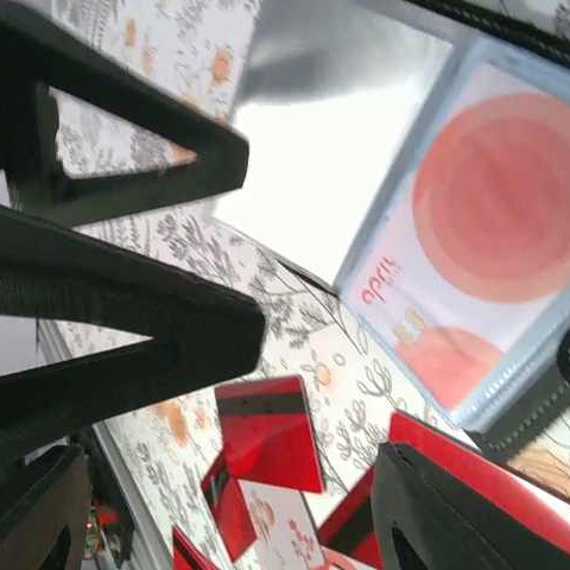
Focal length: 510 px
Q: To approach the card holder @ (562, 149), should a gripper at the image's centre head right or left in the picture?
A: Right.
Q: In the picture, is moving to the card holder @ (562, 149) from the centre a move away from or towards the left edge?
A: Away from.
